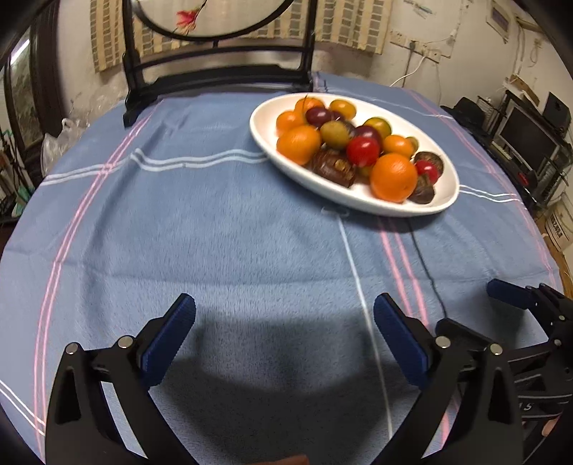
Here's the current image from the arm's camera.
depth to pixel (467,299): 0.138 m
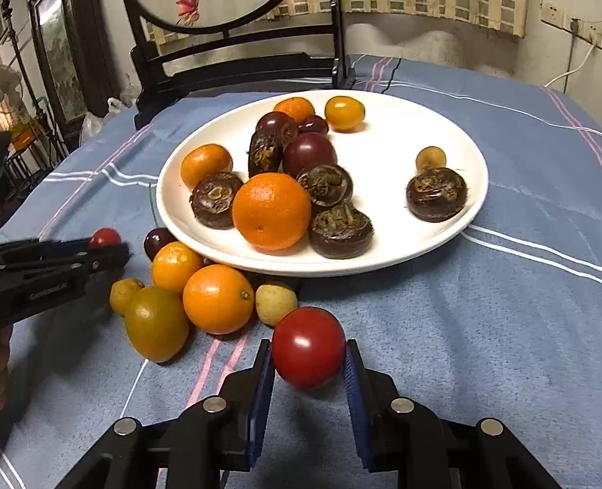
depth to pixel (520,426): 0.095 m
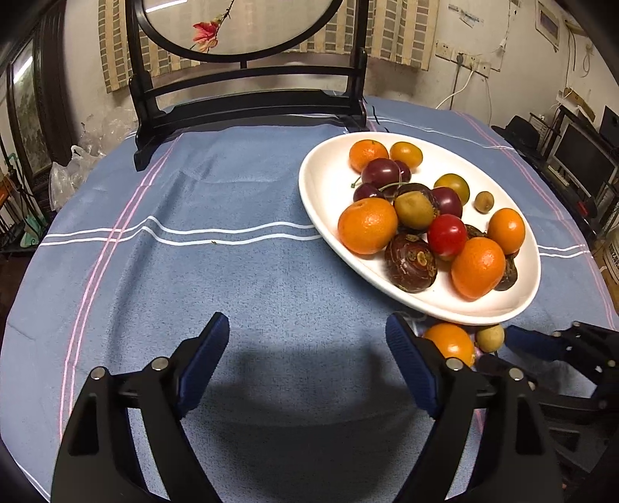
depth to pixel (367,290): 0.162 m
